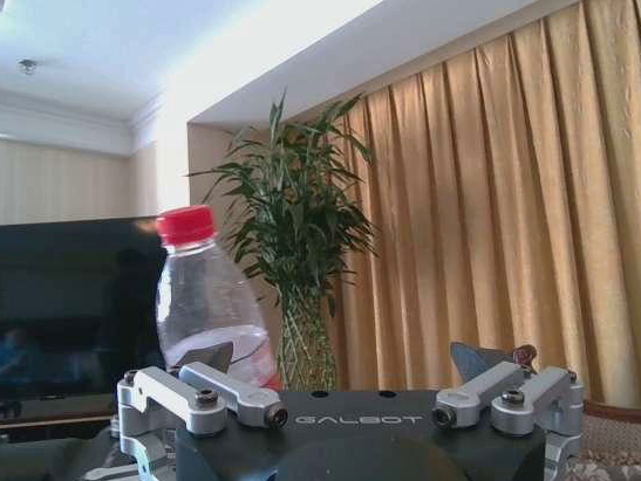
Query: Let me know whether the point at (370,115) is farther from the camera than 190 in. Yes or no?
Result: no
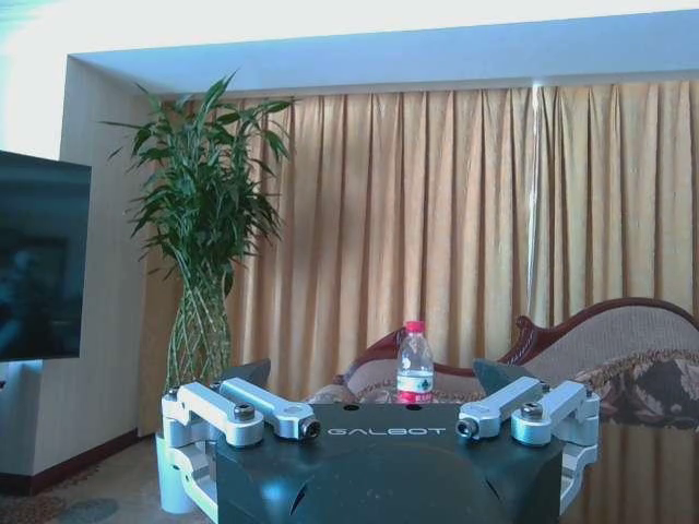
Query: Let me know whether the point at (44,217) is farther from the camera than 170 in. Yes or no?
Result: no
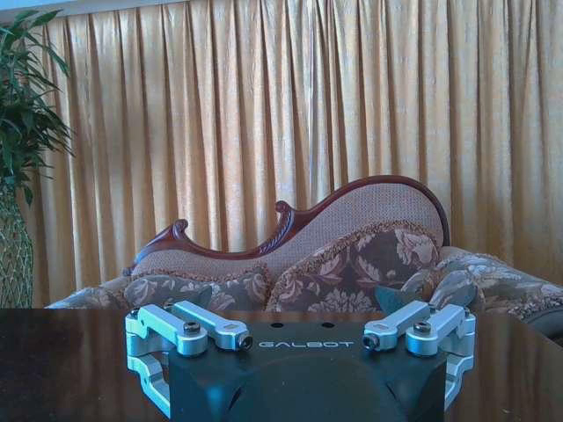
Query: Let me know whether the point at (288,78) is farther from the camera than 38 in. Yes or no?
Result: yes
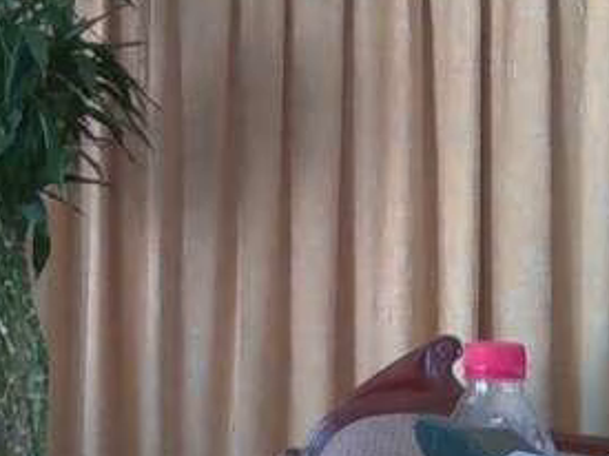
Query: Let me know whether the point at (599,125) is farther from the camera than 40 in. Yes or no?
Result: yes
